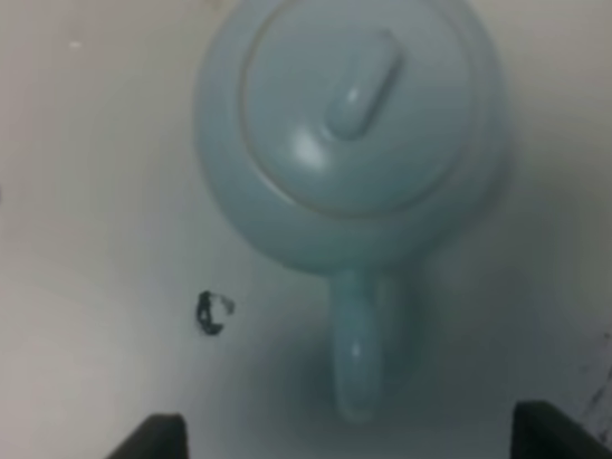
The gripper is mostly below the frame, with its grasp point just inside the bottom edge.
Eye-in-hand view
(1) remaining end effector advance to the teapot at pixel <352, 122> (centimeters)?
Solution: 3.3 centimetres
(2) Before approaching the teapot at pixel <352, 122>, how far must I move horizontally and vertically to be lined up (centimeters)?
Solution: right: 0.2 centimetres, up: 5.1 centimetres
